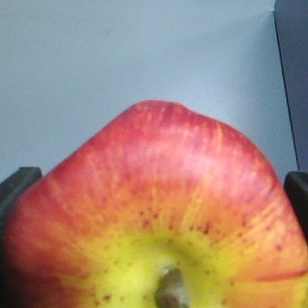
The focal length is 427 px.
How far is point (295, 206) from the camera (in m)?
0.12
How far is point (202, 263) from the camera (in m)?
0.09
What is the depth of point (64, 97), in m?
1.27
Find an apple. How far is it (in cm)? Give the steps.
Pixel: (157, 150)
Edge pixels: (15, 207), (291, 207)
Apparent span = 291 − 15 = 276 px
Physical span ≈ 6.4 cm
Depth = focal length × physical span ÷ apparent span = 427 × 6.4 ÷ 276 = 9.9 cm
